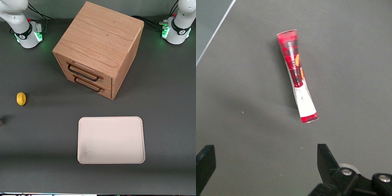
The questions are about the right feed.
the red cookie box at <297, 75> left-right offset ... Right: 5.6 centimetres.
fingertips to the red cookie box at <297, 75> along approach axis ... 23.0 centimetres.
